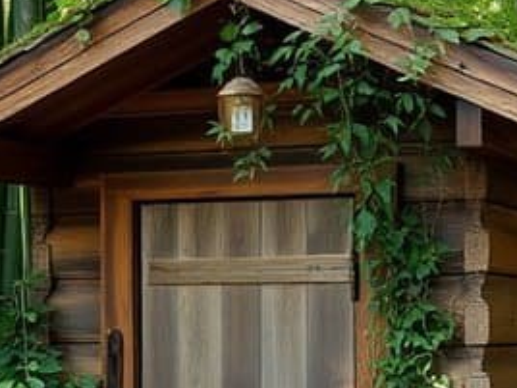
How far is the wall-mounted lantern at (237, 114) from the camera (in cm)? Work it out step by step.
Endpoints: (239, 75), (239, 144)
Physical span ≈ 17.4 cm
Span in pixels = 144 - 75 = 69 px
Focal length ≈ 1340 px
Depth = focal length * physical span / span in pixels = 1340 * 17.4 / 69 = 337.9 cm
